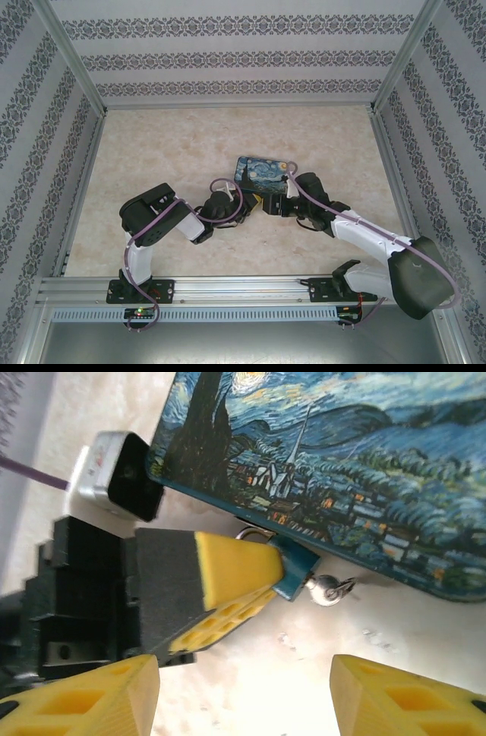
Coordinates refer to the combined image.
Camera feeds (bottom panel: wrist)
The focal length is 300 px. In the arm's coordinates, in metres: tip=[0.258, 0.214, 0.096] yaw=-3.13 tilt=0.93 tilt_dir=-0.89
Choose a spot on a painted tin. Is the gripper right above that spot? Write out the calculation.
Painted tin: at (342, 455)
Spot straight below the gripper: (346, 652)
Error right in the picture ~ 0.033 m
Error up in the picture ~ 0.068 m
Picture right, in the arm's axes = (cos(yaw), sin(yaw)) = (cos(-3.13), sin(-3.13)) = (-1.000, -0.012)
Picture up, in the arm's axes = (-sin(yaw), cos(yaw)) = (0.012, -1.000)
Move = error right * picture right + error up * picture up = 0.033 * (-1.000, -0.012) + 0.068 * (0.012, -1.000) = (-0.032, -0.068) m
Target = tip + move = (0.258, 0.214) + (-0.032, -0.068) = (0.226, 0.146) m
Length of the move = sqrt((-0.032)**2 + (-0.068)**2) = 0.075 m
Lined up (within 0.02 m)? 0.075 >= 0.02, so no
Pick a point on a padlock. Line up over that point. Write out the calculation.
Padlock: at (294, 575)
Spot straight below the gripper: (346, 652)
Error right in the picture ~ -0.003 m
Error up in the picture ~ 0.035 m
Picture right, in the arm's axes = (cos(yaw), sin(yaw)) = (cos(-3.13), sin(-3.13)) = (-1.000, -0.012)
Picture up, in the arm's axes = (-sin(yaw), cos(yaw)) = (0.012, -1.000)
Move = error right * picture right + error up * picture up = -0.003 * (-1.000, -0.012) + 0.035 * (0.012, -1.000) = (0.003, -0.035) m
Target = tip + move = (0.258, 0.214) + (0.003, -0.035) = (0.261, 0.179) m
Length of the move = sqrt(0.003**2 + (-0.035)**2) = 0.035 m
Already lined up (within 0.02 m)? 0.035 >= 0.02, so no
